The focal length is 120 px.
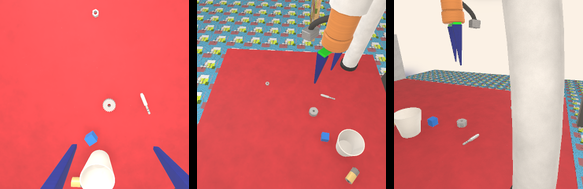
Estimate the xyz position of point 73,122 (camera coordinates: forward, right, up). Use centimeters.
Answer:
(37.4, -6.3, -8.9)

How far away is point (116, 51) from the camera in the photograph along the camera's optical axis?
0.333 m

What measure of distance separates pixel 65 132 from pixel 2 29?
359mm

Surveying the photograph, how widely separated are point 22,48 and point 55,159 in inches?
14.32

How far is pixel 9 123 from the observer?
40.1 centimetres

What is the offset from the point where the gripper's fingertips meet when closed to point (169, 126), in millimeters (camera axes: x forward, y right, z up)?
(224, 212, -47)

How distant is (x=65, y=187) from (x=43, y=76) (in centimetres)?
38.0

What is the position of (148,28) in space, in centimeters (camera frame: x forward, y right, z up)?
(31.4, 15.6, 18.7)

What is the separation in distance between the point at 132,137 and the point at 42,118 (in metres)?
0.292

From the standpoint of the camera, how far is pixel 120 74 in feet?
1.112

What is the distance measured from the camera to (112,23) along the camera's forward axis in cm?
32.6

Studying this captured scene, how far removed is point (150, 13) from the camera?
0.310 m

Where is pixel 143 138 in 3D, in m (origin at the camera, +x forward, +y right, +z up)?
(0.352, 0.155, -0.138)

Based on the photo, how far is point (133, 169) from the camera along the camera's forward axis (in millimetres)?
368

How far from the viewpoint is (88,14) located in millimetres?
331

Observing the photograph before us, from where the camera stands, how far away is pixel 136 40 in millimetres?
322

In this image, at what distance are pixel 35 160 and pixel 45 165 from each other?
0.117 feet

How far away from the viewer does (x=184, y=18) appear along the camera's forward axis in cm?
30.0

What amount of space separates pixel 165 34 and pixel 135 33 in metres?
0.083
